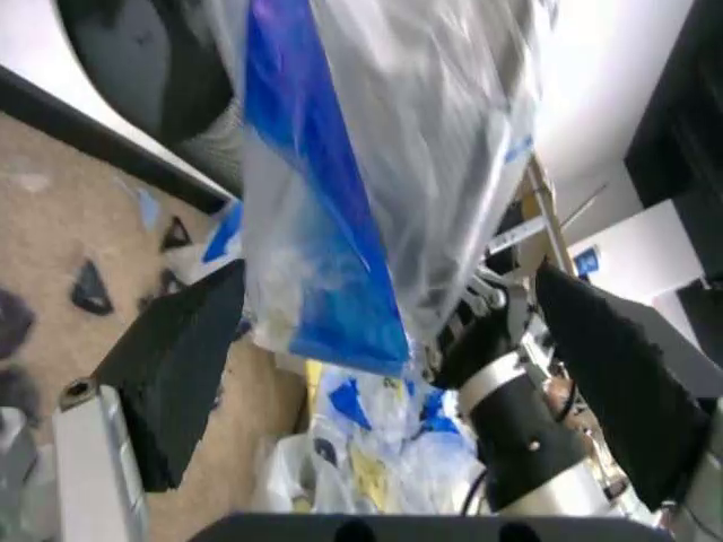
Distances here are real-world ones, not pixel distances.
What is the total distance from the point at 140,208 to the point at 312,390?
0.370 m

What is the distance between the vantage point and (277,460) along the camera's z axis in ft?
1.984

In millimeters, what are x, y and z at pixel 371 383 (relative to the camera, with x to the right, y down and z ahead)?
(25, 180, 798)

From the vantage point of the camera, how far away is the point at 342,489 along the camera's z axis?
2.065 feet

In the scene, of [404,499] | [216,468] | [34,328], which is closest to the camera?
[34,328]

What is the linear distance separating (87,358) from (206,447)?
0.635 ft

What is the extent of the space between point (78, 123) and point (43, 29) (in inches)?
4.36

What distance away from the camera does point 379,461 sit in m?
0.755

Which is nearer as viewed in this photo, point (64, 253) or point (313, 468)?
point (64, 253)

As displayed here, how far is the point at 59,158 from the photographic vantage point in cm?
47.3

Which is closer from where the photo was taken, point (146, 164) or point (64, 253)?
point (64, 253)

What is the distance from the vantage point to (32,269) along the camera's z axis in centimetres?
41.5

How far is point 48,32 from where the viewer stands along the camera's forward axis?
383 millimetres

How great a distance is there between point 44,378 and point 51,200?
0.168 meters

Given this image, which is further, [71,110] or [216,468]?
[216,468]

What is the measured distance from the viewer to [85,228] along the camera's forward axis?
1.579ft

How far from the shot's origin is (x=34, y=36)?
38.2 centimetres

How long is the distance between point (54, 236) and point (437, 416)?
749 millimetres

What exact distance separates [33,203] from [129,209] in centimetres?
12.1

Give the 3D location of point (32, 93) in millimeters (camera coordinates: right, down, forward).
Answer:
(-386, -159, 427)

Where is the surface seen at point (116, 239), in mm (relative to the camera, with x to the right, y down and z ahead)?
(-347, -35, 519)

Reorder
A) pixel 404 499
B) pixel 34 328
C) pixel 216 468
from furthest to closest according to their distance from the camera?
pixel 404 499 > pixel 216 468 > pixel 34 328

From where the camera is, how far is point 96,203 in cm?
50.4
